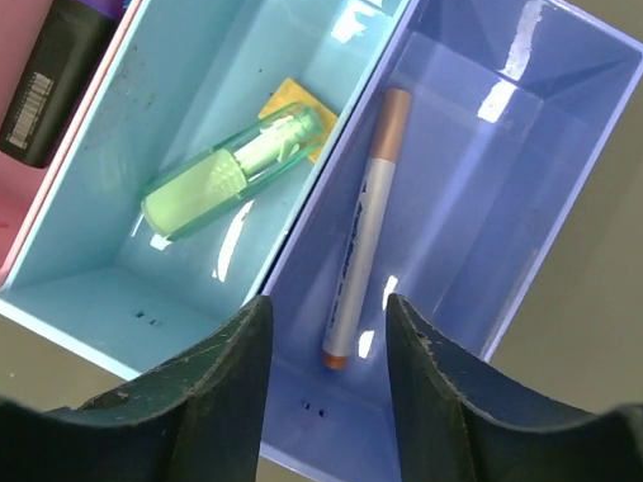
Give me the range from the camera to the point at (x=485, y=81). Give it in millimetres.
216 mm

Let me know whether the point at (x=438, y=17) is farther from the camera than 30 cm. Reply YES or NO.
NO

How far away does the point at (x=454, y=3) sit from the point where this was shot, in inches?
6.9 in

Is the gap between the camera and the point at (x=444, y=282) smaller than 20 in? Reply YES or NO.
YES

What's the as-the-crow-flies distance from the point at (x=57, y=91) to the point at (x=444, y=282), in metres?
0.188 m

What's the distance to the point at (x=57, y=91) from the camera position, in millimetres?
216 mm

